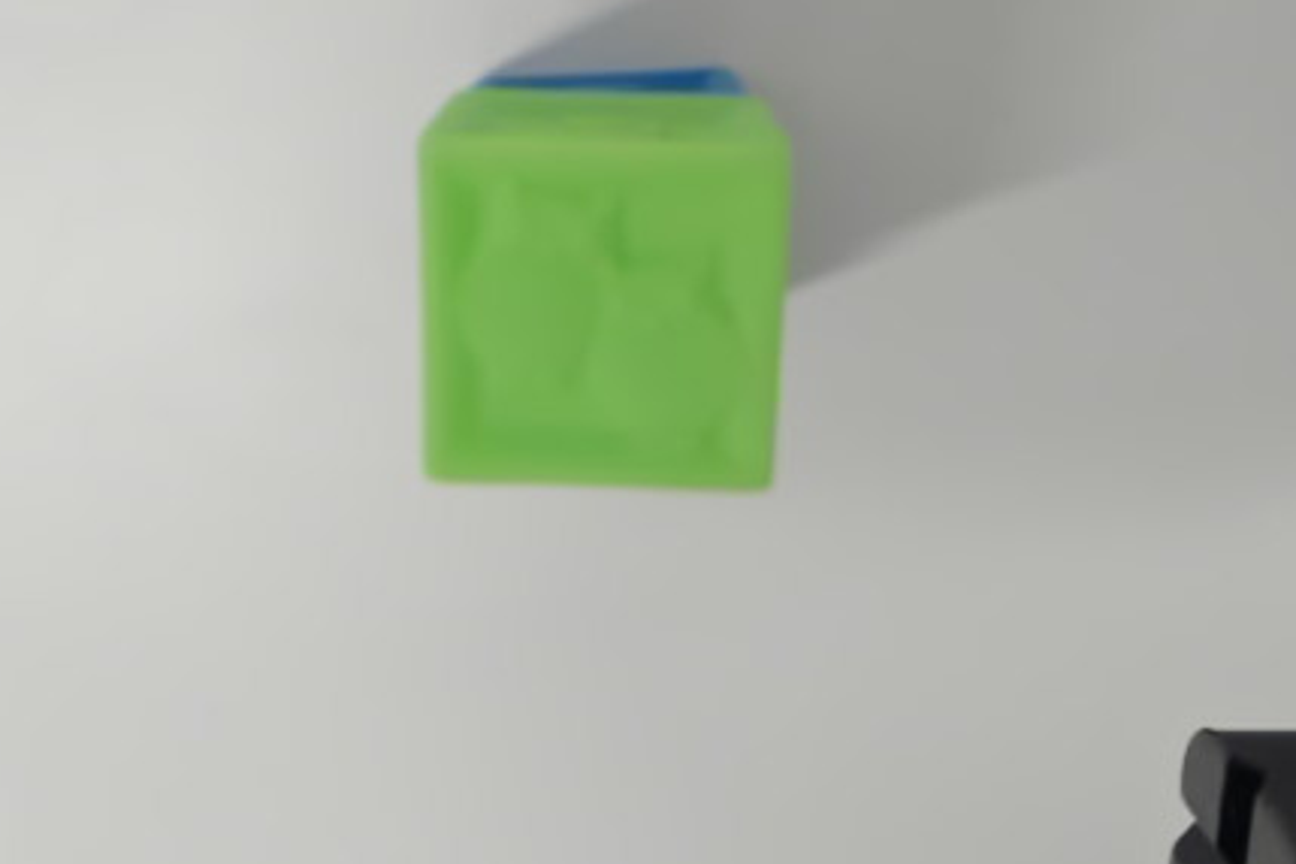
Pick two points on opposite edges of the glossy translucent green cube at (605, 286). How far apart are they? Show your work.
Physical span ≈ 5.3 cm
Endpoints: (426, 281), (782, 292)
Span in the image = sqrt((782 - 426)^2 + (292 - 281)^2) = 356 px
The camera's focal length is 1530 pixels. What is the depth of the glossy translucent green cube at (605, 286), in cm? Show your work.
Distance = focal length * physical span / span in the image = 1530 * 5.3 / 356 = 22.8 cm
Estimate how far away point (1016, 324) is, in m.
0.333
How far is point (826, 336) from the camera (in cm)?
33.4
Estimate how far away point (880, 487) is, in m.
0.344
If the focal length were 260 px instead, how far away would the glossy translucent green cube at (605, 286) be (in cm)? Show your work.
Distance = focal length * physical span / span in the image = 260 * 5.3 / 356 = 3.9 cm
